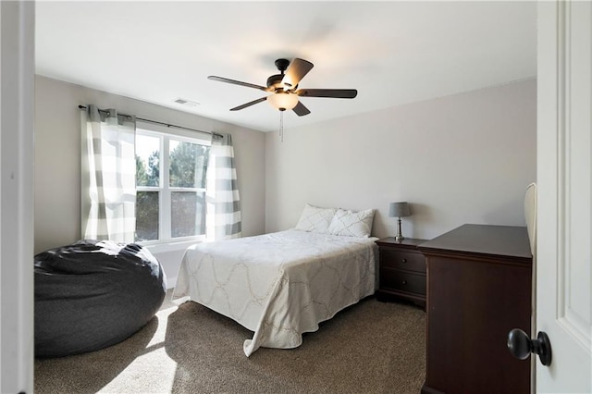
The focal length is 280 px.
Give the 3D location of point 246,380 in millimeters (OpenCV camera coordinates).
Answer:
(-322, 1193, 1801)

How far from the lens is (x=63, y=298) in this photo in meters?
2.01

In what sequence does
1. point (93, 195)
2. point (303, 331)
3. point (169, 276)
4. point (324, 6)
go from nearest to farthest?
point (324, 6)
point (303, 331)
point (93, 195)
point (169, 276)

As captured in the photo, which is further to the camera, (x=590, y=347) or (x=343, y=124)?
(x=343, y=124)

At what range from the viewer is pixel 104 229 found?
301cm

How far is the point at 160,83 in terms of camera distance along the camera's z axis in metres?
2.87

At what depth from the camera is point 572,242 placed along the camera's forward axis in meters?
0.52

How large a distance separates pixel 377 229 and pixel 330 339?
1827 millimetres

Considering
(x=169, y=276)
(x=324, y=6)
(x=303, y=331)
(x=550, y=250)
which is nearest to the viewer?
(x=550, y=250)

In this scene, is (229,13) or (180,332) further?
(180,332)

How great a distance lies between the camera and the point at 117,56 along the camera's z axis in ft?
7.59

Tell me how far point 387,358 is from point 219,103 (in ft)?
10.5

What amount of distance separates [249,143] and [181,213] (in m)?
1.65

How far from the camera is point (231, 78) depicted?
8.97 feet

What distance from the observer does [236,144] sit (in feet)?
15.0

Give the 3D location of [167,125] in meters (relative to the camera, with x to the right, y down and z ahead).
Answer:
(-1.69, -0.94, 3.65)

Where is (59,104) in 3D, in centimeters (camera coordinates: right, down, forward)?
(-241, -94, 282)

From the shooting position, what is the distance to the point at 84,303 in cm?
206

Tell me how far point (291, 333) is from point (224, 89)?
250 cm

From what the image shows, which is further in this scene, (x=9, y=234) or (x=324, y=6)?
(x=324, y=6)

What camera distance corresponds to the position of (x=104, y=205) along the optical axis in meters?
3.03

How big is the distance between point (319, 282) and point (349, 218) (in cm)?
147

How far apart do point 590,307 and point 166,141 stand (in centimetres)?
408
